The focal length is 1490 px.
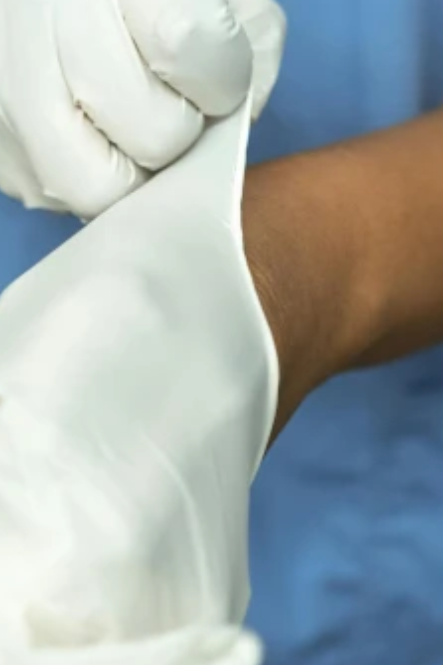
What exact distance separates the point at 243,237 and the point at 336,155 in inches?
3.4

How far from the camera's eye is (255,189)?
447mm

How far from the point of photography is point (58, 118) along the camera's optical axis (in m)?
0.44

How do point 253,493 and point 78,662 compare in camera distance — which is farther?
point 253,493

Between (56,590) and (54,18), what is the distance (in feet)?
0.60

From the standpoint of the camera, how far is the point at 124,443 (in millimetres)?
340

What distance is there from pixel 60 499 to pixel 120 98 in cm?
15

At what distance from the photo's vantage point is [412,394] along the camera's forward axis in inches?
25.3

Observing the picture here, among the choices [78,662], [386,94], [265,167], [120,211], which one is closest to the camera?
[78,662]

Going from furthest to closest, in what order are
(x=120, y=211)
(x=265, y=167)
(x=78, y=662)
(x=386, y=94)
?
(x=386, y=94)
(x=265, y=167)
(x=120, y=211)
(x=78, y=662)

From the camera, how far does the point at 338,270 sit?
0.45 metres

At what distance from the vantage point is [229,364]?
369 millimetres

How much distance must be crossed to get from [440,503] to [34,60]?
0.31 metres

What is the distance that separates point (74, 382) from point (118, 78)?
125 millimetres

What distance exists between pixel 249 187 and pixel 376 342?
77 mm

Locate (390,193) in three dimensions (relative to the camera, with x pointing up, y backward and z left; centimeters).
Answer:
(4, -49, -5)

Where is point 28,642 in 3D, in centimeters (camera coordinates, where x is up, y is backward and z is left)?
(-7, -33, 4)

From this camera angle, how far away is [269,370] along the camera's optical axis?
0.38m

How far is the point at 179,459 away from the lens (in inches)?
13.8

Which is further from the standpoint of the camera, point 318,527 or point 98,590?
point 318,527

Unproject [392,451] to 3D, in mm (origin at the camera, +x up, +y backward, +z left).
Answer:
(-51, -645, -74)

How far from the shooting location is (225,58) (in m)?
0.42

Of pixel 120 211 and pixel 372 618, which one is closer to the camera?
pixel 120 211
